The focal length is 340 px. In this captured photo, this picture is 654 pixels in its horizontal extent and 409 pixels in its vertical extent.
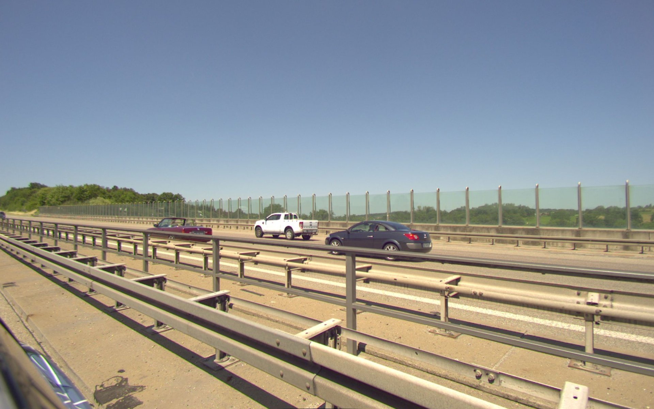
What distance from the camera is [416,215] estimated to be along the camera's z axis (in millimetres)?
24852

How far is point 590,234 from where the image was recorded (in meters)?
18.1

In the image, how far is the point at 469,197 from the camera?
22.3 m

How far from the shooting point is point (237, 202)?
3961cm

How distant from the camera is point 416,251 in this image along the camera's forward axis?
11207mm

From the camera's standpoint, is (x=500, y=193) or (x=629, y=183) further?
(x=500, y=193)

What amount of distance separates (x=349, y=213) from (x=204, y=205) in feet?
78.3

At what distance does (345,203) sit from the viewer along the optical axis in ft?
95.8

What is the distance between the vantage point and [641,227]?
16.9 meters

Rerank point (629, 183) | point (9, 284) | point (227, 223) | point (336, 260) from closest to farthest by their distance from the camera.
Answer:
point (9, 284), point (336, 260), point (629, 183), point (227, 223)

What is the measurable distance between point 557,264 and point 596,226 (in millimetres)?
9220

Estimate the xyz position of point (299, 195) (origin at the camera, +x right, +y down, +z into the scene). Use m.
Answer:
(-2.21, -0.75, 33.30)

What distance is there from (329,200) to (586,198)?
1823 cm

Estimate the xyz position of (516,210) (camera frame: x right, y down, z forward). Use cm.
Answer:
(1188, 42, 2073)

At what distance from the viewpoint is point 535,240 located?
18749 millimetres

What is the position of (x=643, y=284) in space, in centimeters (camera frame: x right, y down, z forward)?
(761, 187, 804)

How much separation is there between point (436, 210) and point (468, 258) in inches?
557

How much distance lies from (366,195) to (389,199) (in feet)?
6.91

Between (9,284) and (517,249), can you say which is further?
(517,249)

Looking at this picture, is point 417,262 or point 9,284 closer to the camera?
point 9,284

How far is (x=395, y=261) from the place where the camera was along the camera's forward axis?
11.6m

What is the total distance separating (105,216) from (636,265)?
8295 centimetres

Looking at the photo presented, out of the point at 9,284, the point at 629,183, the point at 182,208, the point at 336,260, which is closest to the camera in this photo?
the point at 9,284
